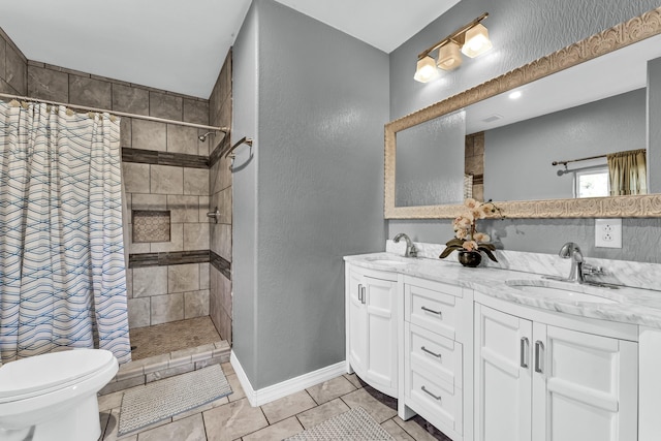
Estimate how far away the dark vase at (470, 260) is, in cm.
152.7
